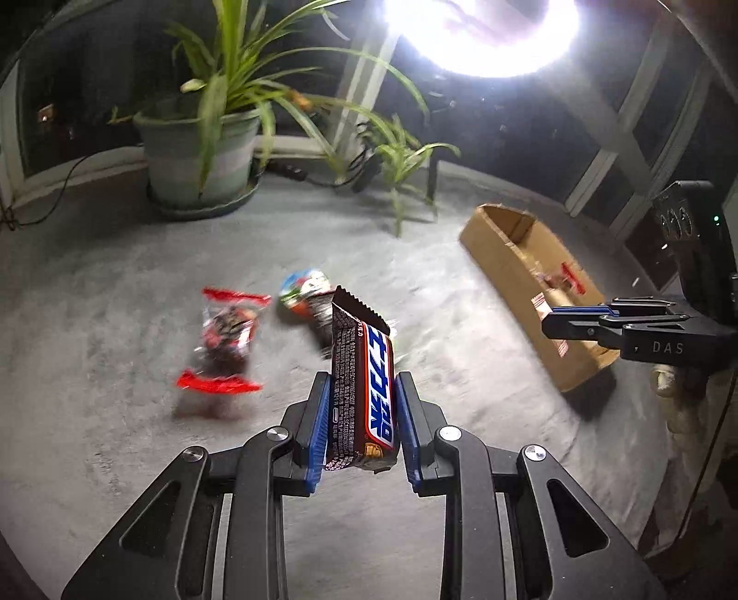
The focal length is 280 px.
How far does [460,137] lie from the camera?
20.45 inches

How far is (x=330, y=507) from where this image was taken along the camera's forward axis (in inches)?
5.68

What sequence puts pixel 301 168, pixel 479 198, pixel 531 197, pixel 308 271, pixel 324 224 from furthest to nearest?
pixel 531 197, pixel 479 198, pixel 301 168, pixel 324 224, pixel 308 271

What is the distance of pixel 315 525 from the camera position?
5.27 inches

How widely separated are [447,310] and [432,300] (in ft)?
0.059

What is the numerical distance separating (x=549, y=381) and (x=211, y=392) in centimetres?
32.8

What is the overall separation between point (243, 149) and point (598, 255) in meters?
0.985

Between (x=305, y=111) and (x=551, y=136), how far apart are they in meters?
0.722

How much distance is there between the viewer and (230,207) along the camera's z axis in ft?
0.912

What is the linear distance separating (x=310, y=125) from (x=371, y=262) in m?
0.152

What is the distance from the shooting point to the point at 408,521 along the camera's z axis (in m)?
0.149

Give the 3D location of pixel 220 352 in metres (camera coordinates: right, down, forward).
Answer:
(-0.092, 0.030, 0.165)

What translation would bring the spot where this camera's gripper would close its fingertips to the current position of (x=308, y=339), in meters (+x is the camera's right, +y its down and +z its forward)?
(-0.043, -0.009, 0.087)

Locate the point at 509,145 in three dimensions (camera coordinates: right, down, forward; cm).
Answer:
(36.6, -40.4, 56.0)

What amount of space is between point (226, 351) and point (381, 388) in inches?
4.34

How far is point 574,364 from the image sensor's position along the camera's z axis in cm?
23.7

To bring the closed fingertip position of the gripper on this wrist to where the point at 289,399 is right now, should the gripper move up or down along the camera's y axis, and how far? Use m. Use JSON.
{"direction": "down", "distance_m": 0.029}

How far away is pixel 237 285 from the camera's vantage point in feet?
0.749

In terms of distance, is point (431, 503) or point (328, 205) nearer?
point (431, 503)

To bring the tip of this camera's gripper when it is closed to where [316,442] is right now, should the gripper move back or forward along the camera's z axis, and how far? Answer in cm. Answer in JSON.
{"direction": "back", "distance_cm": 5.4}

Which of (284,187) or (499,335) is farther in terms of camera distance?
(284,187)

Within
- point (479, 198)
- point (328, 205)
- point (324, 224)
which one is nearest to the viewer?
point (324, 224)

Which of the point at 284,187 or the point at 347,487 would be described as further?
the point at 284,187

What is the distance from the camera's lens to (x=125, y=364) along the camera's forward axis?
152 millimetres

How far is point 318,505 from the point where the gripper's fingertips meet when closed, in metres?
0.093

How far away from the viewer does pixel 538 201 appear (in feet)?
2.436

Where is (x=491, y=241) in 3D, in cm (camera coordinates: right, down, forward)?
(15.8, -8.1, 32.1)
